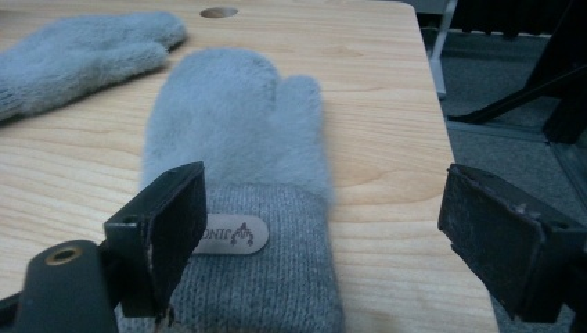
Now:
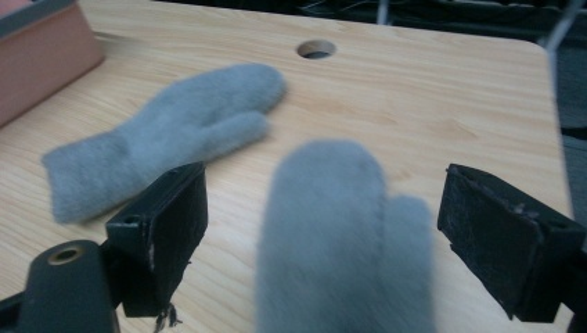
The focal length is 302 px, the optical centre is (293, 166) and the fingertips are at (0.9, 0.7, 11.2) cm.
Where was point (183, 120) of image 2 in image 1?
[69, 46]
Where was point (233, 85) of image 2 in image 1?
[128, 23]
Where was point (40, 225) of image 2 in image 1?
out of view
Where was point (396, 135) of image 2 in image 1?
[293, 58]
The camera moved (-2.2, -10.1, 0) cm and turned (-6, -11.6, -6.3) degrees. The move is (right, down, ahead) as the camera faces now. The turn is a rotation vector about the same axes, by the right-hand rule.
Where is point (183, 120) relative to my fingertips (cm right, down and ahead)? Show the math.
Match in image 1: (69, 46)
Lens distortion: small
With the camera's turn undone = (69, 46) rotated by (6, 11.6, 6.3) degrees = (159, 4)
Shift in y = 4 - 120 = -116 px
Pixels from centre = 4 - 166 = -162 px
Depth = (focal length * move down - pixels from centre * move ahead) / shift = (302 * (-10.1) - (-162) * 0) / (-116) = (-3050.2 - 0) / (-116) = -3050.2 / (-116) = 26.3 cm
Right of the camera = (x - centre x) * depth / focal length = (183 - 293) * 26.3 / 302 = -9.6 cm
Down from the camera = (y - centre y) * depth / focal length = (120 - 166) * 26.3 / 302 = -4.0 cm
From the fingertips = (right, down, depth) - fingertips = (-9.6, -4.0, 26.3) - (0.9, 0.7, 11.2) = (-10.5, -4.7, 15.1) cm
Would the fingertips close on that exact spot? no
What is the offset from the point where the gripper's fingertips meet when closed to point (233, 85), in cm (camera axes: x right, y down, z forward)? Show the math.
Match in image 1: (128, 23)
Lens distortion: small
With the camera's turn undone = (128, 23) rotated by (6, 11.6, 6.3) degrees = (211, -18)
Shift in y = -18 - 85 = -103 px
Pixels from centre = -18 - 166 = -184 px
Depth = (focal length * move down - pixels from centre * move ahead) / shift = (302 * (-10.1) - (-184) * 0) / (-103) = (-3050.2 - 0) / (-103) = -3050.2 / (-103) = 29.6 cm
Right of the camera = (x - centre x) * depth / focal length = (233 - 293) * 29.6 / 302 = -5.9 cm
Down from the camera = (y - centre y) * depth / focal length = (85 - 166) * 29.6 / 302 = -7.9 cm
From the fingertips = (right, down, depth) - fingertips = (-5.9, -7.9, 29.6) - (0.9, 0.7, 11.2) = (-6.8, -8.6, 18.4) cm
Would the fingertips close on that exact spot? no
